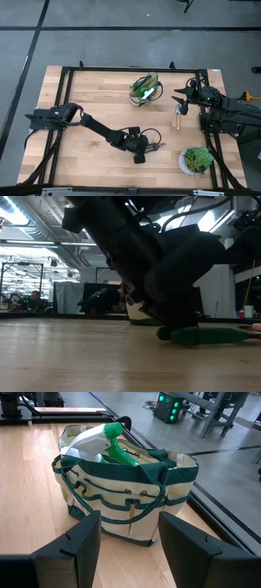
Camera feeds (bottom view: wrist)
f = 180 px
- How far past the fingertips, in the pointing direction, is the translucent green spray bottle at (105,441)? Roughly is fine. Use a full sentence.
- Only counting the approach direction, the translucent green spray bottle at (105,441) is forward of the fingertip plane by 12 centimeters.
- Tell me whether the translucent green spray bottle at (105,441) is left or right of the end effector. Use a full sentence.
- With respect to the fingers, the translucent green spray bottle at (105,441) is located on the left.
